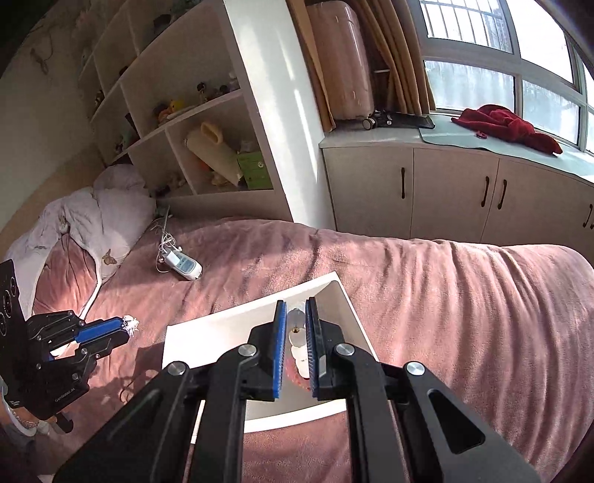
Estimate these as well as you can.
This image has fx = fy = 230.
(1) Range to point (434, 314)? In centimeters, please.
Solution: Its depth is about 30.7 centimeters.
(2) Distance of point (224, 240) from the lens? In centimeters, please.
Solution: Roughly 60.9 centimeters.
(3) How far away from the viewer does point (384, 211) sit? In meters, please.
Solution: 0.913 meters, roughly.
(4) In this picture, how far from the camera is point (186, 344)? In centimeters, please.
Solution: That's 32.9 centimeters.
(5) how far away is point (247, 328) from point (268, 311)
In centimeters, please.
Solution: Straight line: 5.3 centimeters.
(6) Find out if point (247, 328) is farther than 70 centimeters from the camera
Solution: nope
